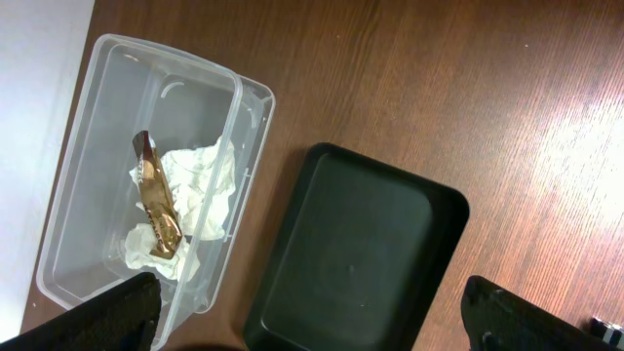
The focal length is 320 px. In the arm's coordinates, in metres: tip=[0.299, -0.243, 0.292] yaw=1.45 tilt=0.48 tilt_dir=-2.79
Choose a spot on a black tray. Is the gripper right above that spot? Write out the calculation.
Black tray: pixel (375, 219)
Where the gripper would land: (366, 201)
Offset right in the image ~ 0.011 m
Offset up in the image ~ -0.022 m
Image right, in the arm's axes = (cos(yaw), sin(yaw)) = (cos(1.45), sin(1.45)) = (0.121, 0.993)
Image up, in the arm's axes = (-sin(yaw), cos(yaw)) = (-0.993, 0.121)
Move = offset right * image right + offset up * image up = 0.011 * (0.121, 0.993) + (-0.022) * (-0.993, 0.121) = (0.023, 0.008) m
New position = tip + move = (0.299, -0.243) + (0.023, 0.008) = (0.322, -0.235) m
Length of the move = sqrt(0.023**2 + 0.008**2) = 0.024 m
Lined up (within 0.02 m)? 0.024 >= 0.02, so no
